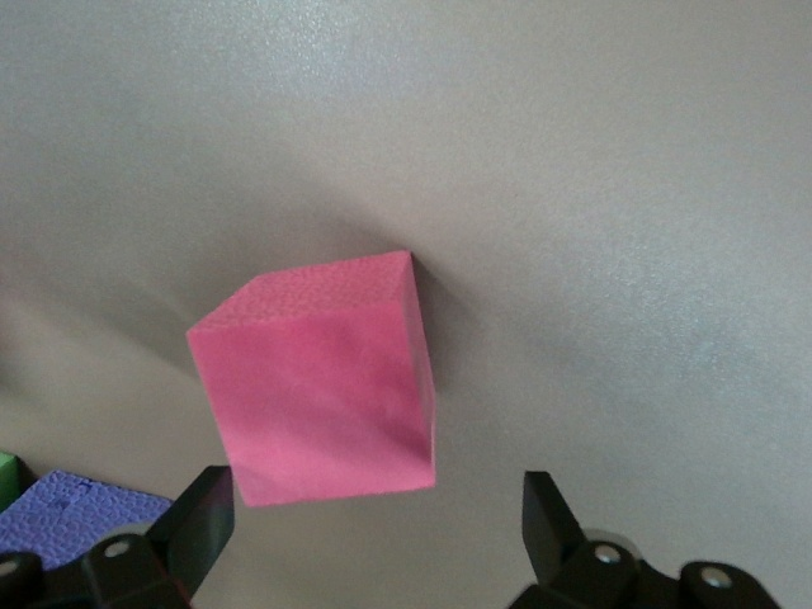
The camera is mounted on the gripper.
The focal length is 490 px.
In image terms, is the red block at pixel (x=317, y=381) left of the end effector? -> yes
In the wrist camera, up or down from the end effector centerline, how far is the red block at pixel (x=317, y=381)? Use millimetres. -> 45 millimeters up
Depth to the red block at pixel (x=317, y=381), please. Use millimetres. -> 137 millimeters
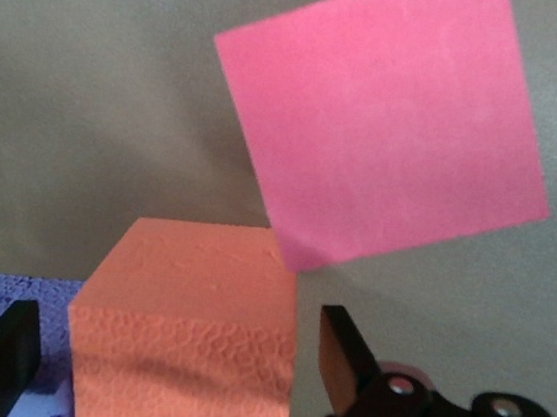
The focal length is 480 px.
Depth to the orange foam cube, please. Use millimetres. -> 121 millimeters
